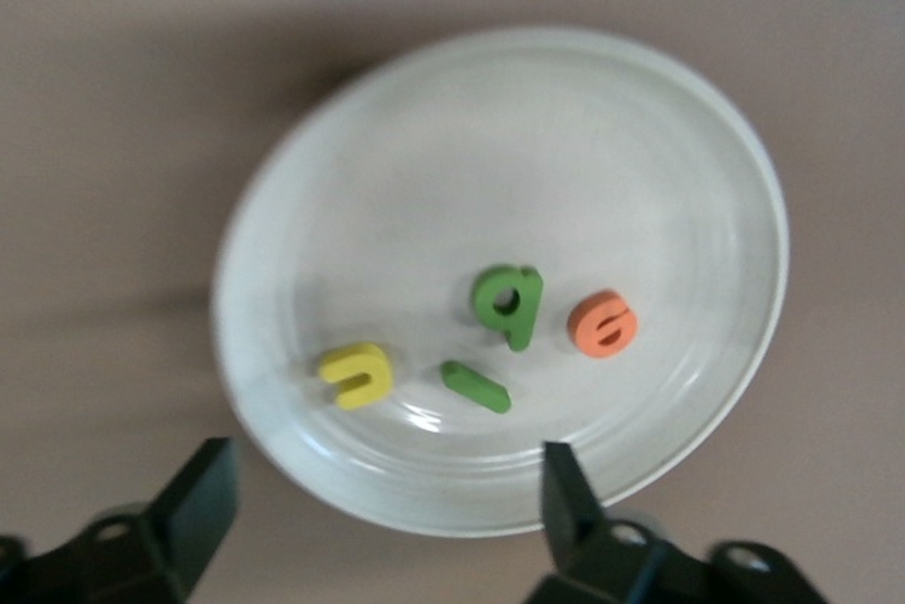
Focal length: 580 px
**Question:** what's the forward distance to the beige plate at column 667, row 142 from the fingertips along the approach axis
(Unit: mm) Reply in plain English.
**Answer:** Projected onto the approach axis, the distance from the fingertips to the beige plate at column 667, row 142 comes to 43 mm.

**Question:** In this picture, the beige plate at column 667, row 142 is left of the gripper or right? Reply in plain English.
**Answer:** Compared with the jaws, the beige plate at column 667, row 142 is off to the right.

